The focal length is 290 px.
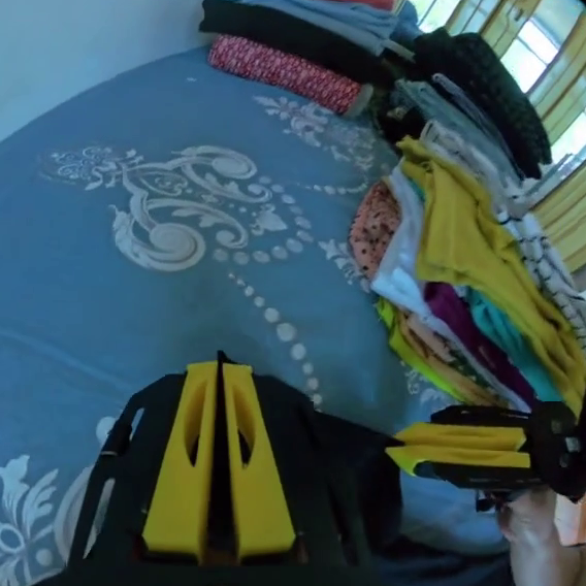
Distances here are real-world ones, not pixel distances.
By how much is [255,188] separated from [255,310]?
0.632 ft

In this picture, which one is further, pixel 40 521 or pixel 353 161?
pixel 353 161

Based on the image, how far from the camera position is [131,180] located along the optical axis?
0.319 m

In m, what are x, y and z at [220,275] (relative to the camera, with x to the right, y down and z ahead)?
(-0.071, -0.018, 0.287)

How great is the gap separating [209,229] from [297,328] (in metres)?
0.145

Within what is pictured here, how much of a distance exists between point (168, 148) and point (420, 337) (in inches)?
16.25

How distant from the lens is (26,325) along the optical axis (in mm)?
180

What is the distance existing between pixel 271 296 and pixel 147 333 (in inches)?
5.09

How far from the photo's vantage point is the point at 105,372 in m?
0.191

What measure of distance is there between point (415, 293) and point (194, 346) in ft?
0.777

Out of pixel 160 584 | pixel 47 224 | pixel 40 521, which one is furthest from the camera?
pixel 47 224

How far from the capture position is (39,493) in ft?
0.385

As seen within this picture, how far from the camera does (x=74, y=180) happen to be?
0.288 meters

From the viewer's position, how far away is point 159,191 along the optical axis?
32.3cm

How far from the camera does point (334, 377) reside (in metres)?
0.278

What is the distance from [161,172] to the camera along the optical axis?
344 millimetres

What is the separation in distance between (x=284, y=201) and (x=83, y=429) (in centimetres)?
35.4

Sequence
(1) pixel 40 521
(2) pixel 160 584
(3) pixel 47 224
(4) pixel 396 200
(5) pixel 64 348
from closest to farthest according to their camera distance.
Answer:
(2) pixel 160 584
(1) pixel 40 521
(5) pixel 64 348
(3) pixel 47 224
(4) pixel 396 200

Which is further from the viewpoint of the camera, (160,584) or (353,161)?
(353,161)

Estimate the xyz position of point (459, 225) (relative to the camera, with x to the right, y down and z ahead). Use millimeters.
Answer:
(157, -70, 259)

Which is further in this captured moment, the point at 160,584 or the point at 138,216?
the point at 138,216

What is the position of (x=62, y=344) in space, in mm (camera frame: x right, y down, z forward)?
(-189, 32, 187)

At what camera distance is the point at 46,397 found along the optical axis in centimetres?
15.9
